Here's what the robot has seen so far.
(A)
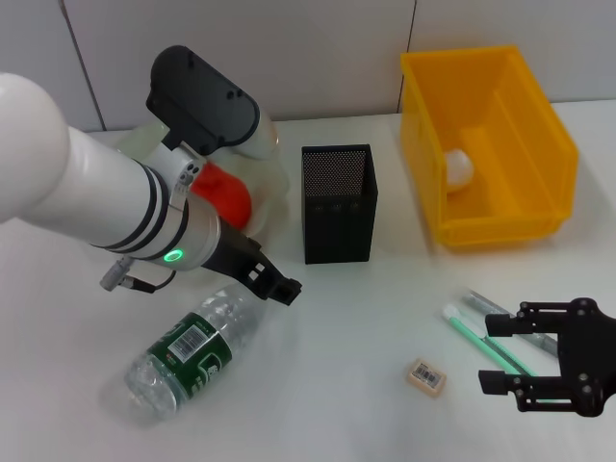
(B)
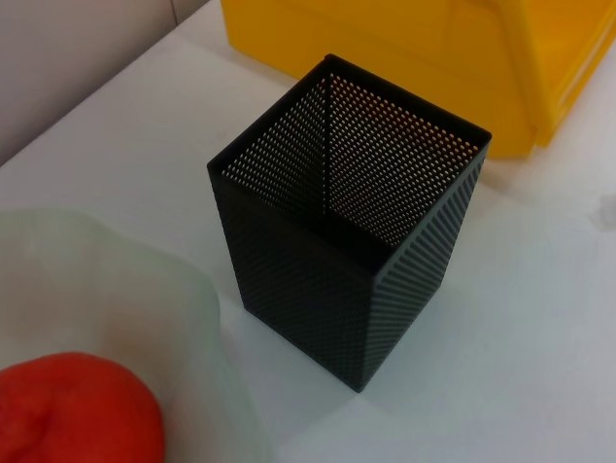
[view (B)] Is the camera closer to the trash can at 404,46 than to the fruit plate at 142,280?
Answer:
no
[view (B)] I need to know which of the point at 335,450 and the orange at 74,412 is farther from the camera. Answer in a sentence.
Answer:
The point at 335,450 is further.
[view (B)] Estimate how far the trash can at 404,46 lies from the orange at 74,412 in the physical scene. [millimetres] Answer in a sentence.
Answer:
They're about 224 millimeters apart.
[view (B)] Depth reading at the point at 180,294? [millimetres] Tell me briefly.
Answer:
251 millimeters from the camera.
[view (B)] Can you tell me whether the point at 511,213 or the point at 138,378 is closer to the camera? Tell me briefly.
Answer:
Looks like the point at 138,378.
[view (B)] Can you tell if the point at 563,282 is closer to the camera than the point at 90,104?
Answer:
yes
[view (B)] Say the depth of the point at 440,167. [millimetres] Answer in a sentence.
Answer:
Its depth is about 235 millimeters.
